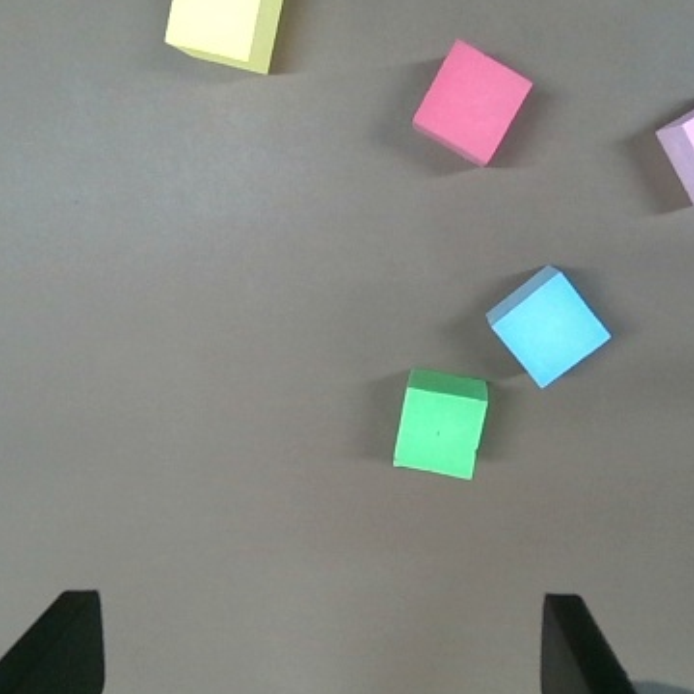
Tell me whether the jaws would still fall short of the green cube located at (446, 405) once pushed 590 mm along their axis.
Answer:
No.
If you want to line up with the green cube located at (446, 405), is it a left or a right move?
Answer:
right
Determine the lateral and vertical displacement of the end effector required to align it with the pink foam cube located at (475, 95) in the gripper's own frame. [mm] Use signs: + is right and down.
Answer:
[81, -206]
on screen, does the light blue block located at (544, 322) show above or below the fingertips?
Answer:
Above.
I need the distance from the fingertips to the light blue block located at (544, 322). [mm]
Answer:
394
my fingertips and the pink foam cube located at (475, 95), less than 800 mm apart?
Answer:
Yes.
